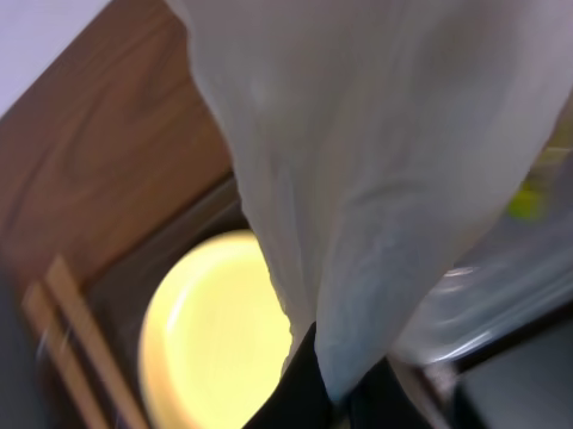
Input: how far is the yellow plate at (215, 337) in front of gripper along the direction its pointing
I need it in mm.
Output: 163
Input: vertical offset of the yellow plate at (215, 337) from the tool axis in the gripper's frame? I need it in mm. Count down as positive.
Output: 145
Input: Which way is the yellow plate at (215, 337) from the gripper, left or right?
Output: left
